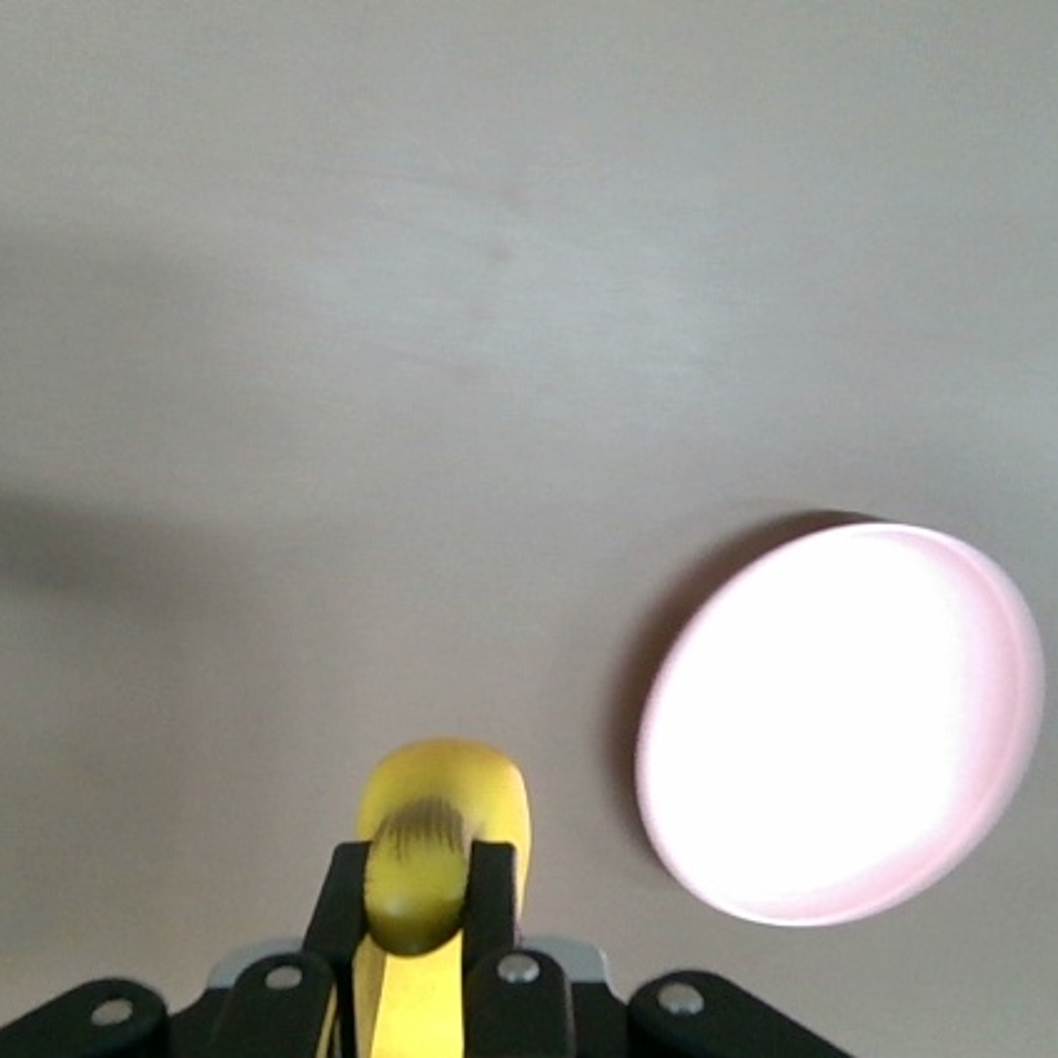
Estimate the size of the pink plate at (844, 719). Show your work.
Physical size ≈ 20.1 cm
Edges: (681, 883), (997, 567)
Size in pixels = √((997 - 681)² + (883 - 567)²) = 447 px
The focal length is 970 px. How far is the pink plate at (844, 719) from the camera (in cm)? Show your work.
Distance = focal length · physical size / size in pixels = 970 · 20.1 / 447 = 43.6 cm
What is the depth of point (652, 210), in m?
0.372
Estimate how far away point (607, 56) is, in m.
0.354
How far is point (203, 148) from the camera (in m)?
0.331
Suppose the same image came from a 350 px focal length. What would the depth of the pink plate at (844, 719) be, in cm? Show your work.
Distance = focal length · physical size / size in pixels = 350 · 20.1 / 447 = 15.7 cm
